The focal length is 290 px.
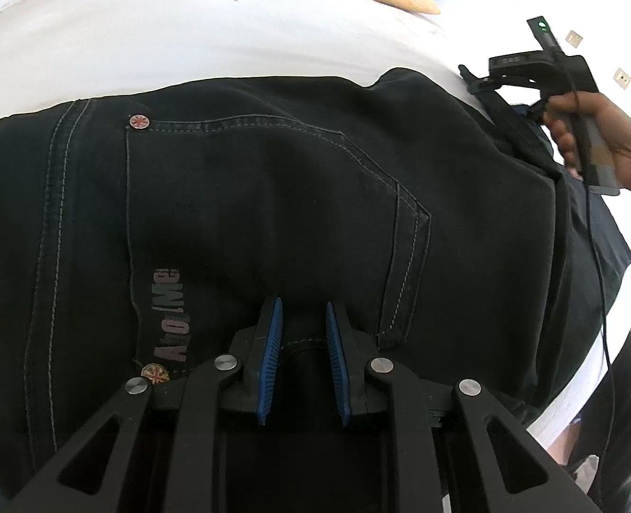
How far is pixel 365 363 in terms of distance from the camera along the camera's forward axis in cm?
8.3

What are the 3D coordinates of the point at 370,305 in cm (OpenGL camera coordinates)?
(2.6, -2.3, -13.7)

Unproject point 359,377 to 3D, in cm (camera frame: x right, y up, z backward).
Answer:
(1.3, -3.4, -7.8)

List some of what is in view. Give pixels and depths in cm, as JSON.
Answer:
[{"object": "white bed", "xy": [169, 38], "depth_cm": 23.8}]

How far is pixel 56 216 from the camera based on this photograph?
92mm

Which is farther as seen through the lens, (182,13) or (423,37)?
(423,37)

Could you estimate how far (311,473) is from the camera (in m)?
0.094

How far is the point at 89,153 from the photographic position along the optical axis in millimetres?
105

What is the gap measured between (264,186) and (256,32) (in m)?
0.303

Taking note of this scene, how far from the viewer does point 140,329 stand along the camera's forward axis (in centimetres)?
10.4

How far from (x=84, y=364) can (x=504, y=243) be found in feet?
0.775

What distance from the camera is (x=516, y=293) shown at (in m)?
0.154

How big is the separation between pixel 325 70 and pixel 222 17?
7.50 inches

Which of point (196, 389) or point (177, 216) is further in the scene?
point (177, 216)

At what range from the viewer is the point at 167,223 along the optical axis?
0.114 meters

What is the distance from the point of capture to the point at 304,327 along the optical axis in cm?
12.4

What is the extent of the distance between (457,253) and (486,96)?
1.094 feet

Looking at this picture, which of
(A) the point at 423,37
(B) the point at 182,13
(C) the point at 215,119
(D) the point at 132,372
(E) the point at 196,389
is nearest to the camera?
(E) the point at 196,389
